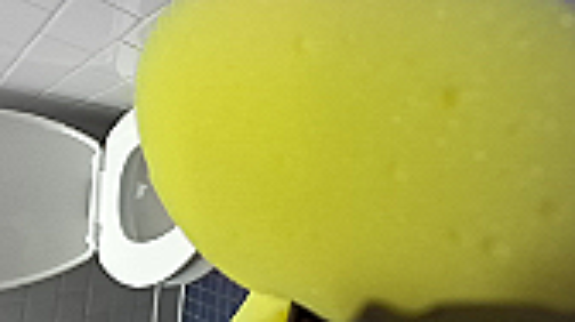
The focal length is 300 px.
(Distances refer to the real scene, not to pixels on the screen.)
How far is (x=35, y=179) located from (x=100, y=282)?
1.487 feet

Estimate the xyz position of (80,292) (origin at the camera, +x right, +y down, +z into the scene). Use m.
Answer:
(-0.616, 0.400, 0.919)

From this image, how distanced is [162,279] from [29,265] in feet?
1.123

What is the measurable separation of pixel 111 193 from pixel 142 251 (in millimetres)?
173

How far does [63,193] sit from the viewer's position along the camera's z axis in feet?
2.316

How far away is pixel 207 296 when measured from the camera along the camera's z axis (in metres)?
1.119

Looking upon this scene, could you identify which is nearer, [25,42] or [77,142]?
[25,42]

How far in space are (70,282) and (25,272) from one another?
333mm

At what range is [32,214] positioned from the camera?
2.192 feet

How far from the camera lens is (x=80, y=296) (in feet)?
3.014

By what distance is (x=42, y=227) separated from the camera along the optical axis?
0.667 m

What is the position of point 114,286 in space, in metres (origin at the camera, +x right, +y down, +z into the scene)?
(-0.555, 0.412, 1.002)

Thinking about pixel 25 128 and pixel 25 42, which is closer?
pixel 25 42

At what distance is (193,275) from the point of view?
1.783 feet

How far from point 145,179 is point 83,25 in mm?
337

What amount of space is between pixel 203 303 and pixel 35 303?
51.2 centimetres

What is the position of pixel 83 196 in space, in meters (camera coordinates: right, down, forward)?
(-0.475, 0.081, 0.723)

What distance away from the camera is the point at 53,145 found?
69.5cm

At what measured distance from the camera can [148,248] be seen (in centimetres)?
56.4

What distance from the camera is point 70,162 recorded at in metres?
0.714

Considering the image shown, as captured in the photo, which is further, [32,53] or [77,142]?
[77,142]
